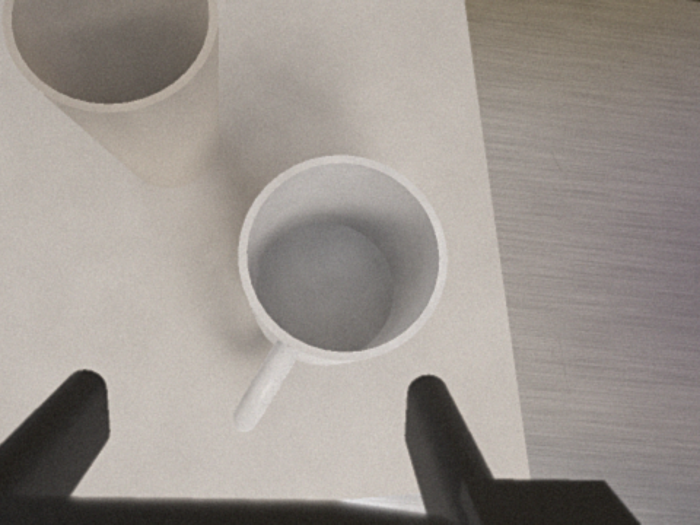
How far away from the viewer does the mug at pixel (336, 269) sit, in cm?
Around 28.1 cm.
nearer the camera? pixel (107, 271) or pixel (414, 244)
Pixel (414, 244) is closer to the camera.
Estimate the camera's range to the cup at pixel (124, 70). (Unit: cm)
I'd say 25.5 cm.
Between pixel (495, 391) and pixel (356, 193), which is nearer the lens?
Pixel (356, 193), I think.
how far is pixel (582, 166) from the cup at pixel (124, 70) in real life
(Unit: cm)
About 24.5 cm apart.
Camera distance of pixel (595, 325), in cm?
Somewhere near 29.8 cm.
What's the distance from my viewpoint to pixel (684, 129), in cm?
Depth: 32.9 cm.
